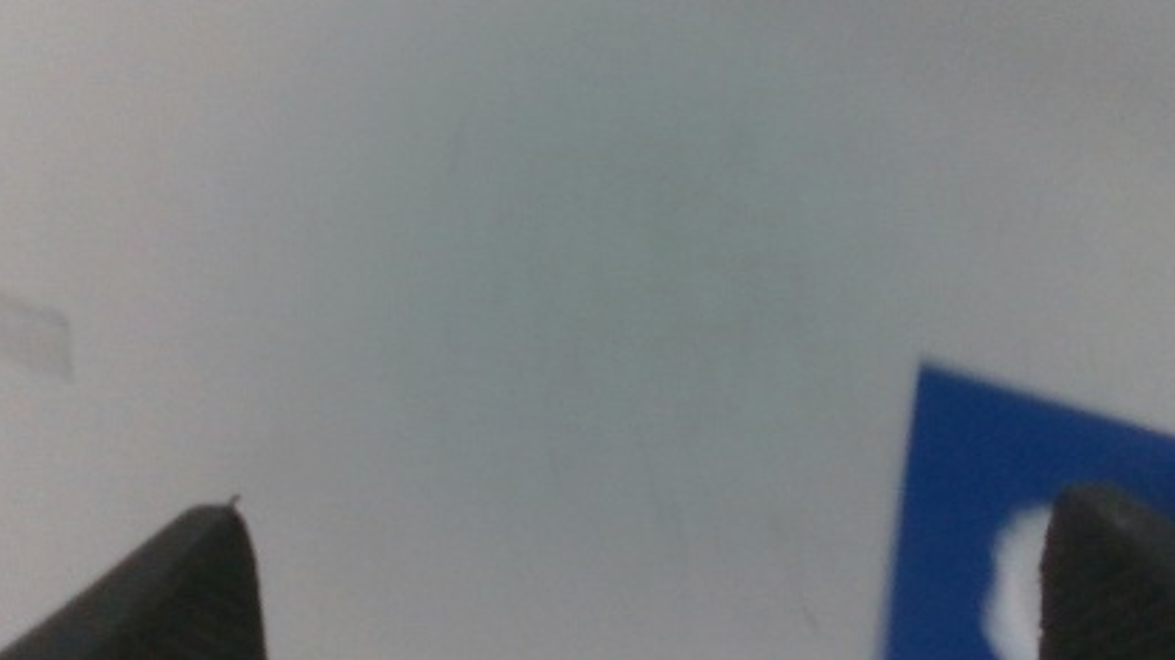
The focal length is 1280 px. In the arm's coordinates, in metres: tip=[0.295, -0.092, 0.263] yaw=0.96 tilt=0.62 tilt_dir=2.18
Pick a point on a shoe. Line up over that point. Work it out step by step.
Shoe: at (1012, 604)
Going straight down, the gripper lands at: (424, 566)
Gap right in the image ≈ 0.168 m
Gap up in the image ≈ -0.014 m
Image right, in the arm's axes = (cos(yaw), sin(yaw)) = (cos(0.96), sin(0.96)) = (0.574, 0.819)
Image up, in the arm's axes = (-sin(yaw), cos(yaw)) = (-0.819, 0.574)
Move = gap right * image right + gap up * image up = 0.168 * (0.574, 0.819) + (-0.014) * (-0.819, 0.574) = (0.108, 0.130) m
New position = tip + move = (0.295, -0.092) + (0.108, 0.130) = (0.403, 0.038) m
Distance to move = sqrt(0.108^2 + 0.130^2) = 0.169 m
Lined up before moving (within 0.02 m)? 0.169 >= 0.02, so no
